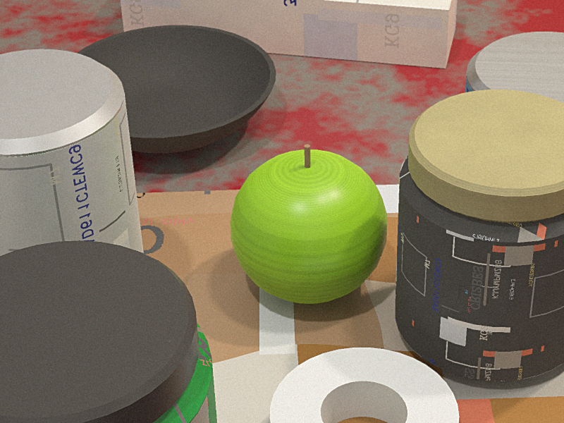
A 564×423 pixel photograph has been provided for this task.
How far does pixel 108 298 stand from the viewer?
359 mm

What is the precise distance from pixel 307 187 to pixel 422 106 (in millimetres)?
181

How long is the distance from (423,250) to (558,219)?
52 millimetres

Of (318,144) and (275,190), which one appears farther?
(318,144)

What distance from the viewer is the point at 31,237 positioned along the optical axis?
0.468 meters

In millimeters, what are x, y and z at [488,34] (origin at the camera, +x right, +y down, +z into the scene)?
(120, -103, 727)

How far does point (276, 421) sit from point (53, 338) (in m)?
0.133

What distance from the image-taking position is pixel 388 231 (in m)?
0.578

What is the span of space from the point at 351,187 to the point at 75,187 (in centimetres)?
11.5

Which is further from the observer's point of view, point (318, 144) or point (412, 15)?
point (412, 15)

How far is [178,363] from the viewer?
33.9 centimetres

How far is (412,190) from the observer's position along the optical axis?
1.543ft

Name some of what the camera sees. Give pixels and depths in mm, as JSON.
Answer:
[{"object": "bowl", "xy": [185, 83], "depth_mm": 682}]

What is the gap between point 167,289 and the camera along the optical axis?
361 millimetres

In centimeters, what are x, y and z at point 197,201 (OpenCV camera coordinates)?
(-4.1, -0.5, 60.1)

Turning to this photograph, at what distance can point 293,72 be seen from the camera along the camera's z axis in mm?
698

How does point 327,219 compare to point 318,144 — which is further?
point 318,144

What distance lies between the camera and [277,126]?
25.74 inches
